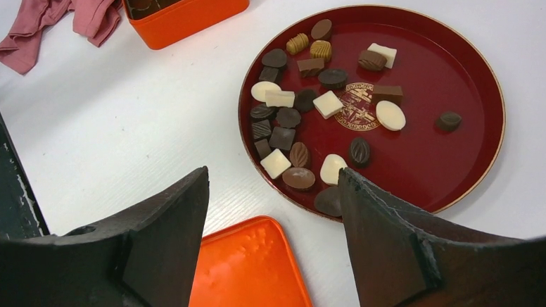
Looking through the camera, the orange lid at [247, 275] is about 12.4 inches away.
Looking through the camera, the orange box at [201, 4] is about 17.8 inches away.
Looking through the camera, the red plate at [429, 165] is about 13.1 inches away.
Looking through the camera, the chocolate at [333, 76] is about 15.2 inches away.
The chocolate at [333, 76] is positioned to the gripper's right.
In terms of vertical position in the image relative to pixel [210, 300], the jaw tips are further up.
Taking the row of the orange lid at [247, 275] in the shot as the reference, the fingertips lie above it.
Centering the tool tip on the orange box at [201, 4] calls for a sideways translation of 4.3 inches to the left.
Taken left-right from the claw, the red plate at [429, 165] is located 6.7 inches to the right.
